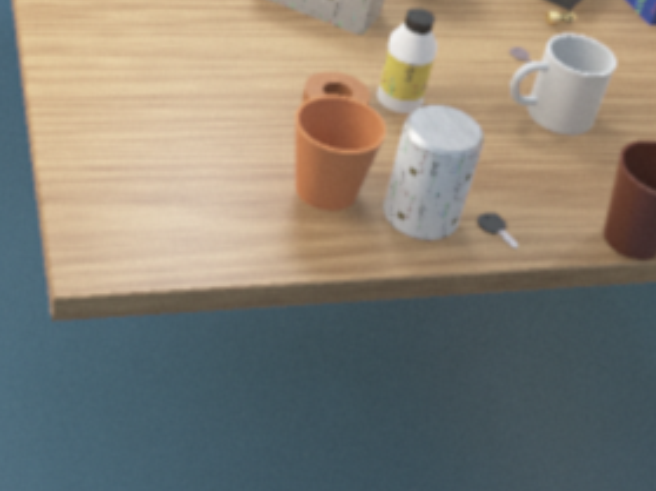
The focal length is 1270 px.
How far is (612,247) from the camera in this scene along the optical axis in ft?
4.060

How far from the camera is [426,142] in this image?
1.131 metres

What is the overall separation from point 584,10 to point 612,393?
667 mm

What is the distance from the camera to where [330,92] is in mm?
1342

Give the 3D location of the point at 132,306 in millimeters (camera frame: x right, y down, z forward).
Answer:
(-166, 52, 1101)

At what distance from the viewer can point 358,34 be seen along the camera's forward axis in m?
1.440

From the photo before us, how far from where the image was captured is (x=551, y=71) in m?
1.334

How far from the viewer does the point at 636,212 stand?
3.900ft

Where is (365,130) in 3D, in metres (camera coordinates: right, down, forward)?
(0.036, -0.110, 1.211)

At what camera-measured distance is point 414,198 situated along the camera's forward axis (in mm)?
1167

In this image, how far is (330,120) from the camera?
3.998 feet

